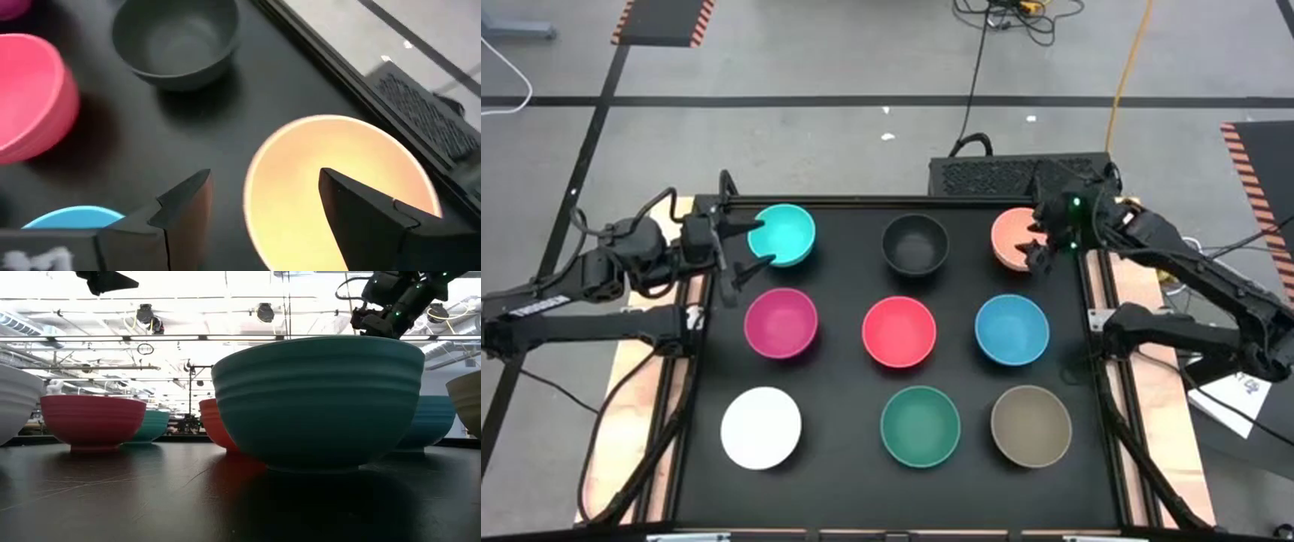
The peach bowl at 289,181 — how far ahead of the fingertips along the approach axis? Use a full sentence.
Answer:
The remaining forward travel before the fingers are even with the peach bowl at 289,181 is 0.107 metres.
Horizontally speaking, is the peach bowl at 289,181 right of the tool tip?
Answer:
yep
